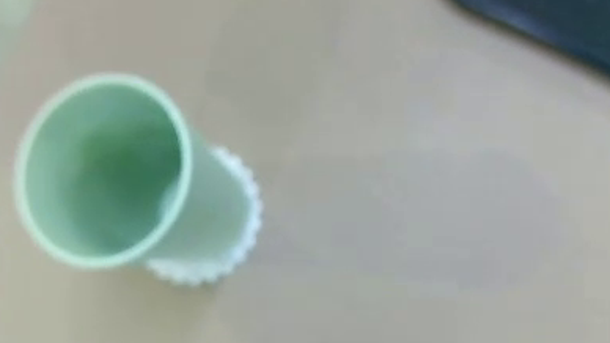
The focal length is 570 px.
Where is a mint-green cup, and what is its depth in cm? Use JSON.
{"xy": [121, 186], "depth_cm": 32.9}
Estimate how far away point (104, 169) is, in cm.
30.8
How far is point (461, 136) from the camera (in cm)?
37.5
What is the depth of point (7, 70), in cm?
44.5
